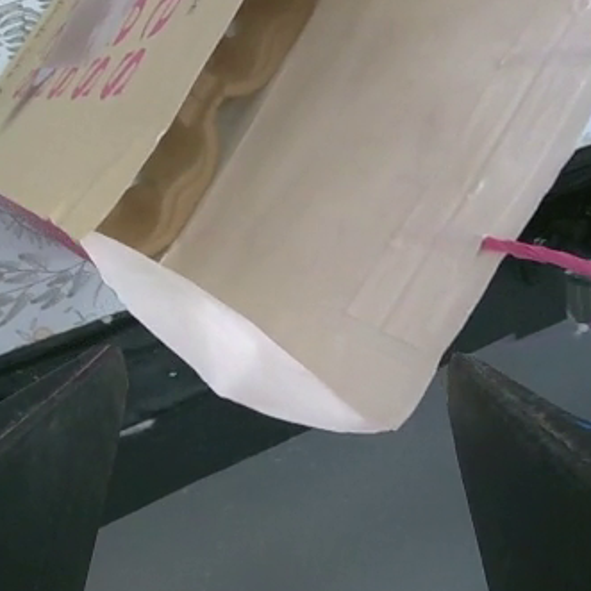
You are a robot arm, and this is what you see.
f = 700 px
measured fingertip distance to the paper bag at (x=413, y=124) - 15.8 cm
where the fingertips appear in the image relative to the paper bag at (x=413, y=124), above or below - below
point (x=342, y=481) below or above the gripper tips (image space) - below
